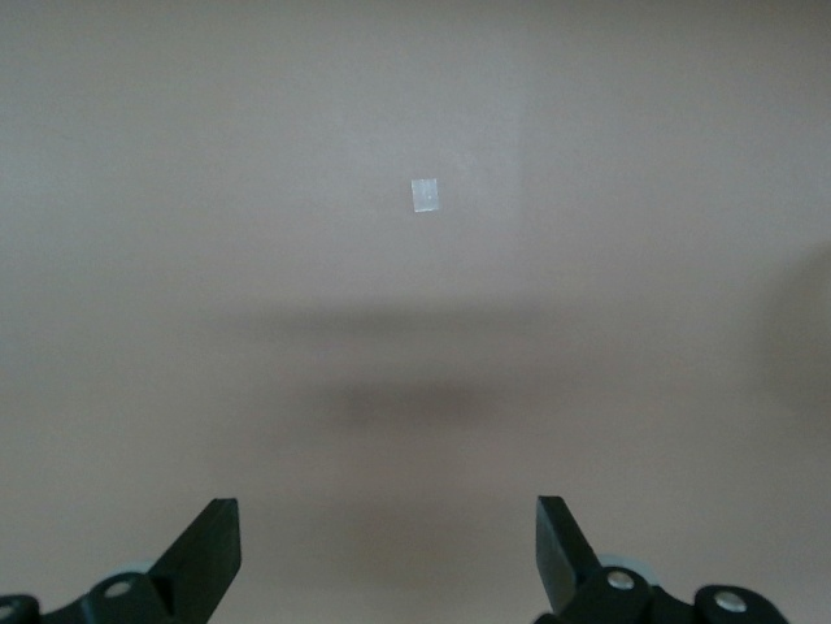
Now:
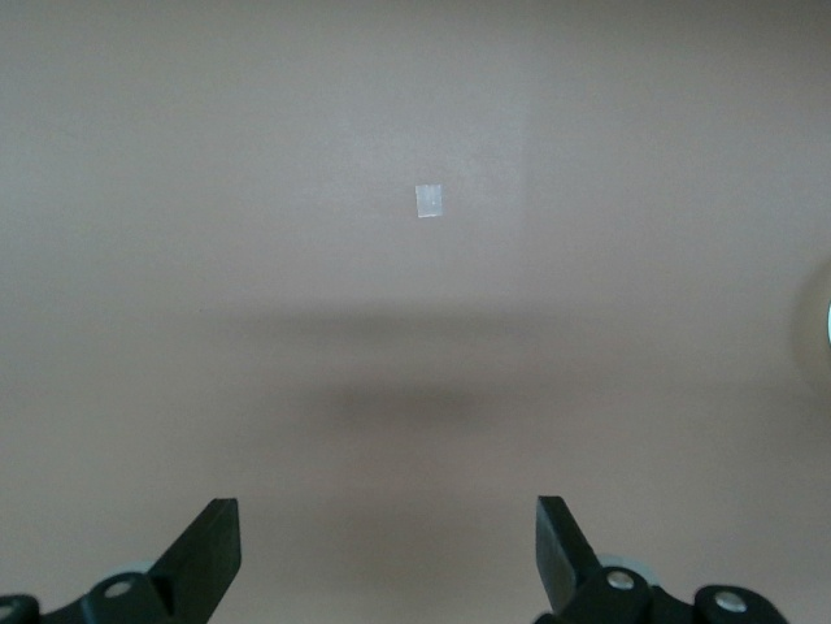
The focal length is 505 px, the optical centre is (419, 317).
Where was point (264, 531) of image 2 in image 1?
[266, 530]
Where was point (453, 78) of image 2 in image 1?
[447, 71]
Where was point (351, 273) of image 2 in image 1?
[348, 270]
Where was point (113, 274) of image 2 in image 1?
[111, 275]
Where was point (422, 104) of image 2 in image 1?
[416, 98]
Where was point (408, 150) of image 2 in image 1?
[403, 144]
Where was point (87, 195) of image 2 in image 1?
[83, 197]
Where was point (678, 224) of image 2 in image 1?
[679, 214]
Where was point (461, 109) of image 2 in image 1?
[456, 102]
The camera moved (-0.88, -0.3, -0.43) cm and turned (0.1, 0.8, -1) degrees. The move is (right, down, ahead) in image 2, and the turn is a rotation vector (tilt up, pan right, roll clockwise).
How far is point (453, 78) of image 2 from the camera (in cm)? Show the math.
Same point in image 1: (447, 71)
Lens distortion: small
Corrected for the turn = (447, 71) rotated by (-0.1, -0.8, 1) degrees = (444, 73)
Disparity in x = 444 − 453 = -9 px, too small to triangulate
Estimated depth ≈ 46.3 cm
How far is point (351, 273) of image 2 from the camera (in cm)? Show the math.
Same point in image 1: (348, 270)
Lens distortion: small
Corrected for the turn = (348, 270) rotated by (-0.1, -0.8, 1) degrees = (342, 269)
Disparity in x = 342 − 351 = -9 px, too small to triangulate
Estimated depth ≈ 49.7 cm
